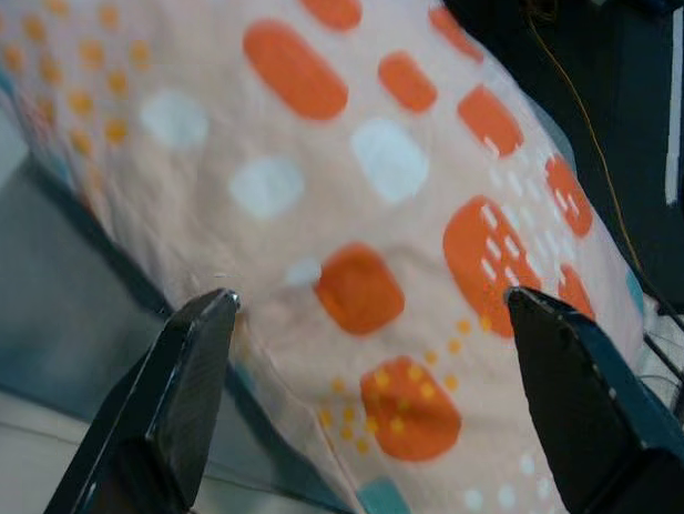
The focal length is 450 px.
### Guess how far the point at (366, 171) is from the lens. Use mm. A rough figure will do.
306 mm.

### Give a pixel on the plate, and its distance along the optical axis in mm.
Not in view.

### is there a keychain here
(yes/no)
No.

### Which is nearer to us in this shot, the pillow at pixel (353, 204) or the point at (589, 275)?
The pillow at pixel (353, 204).

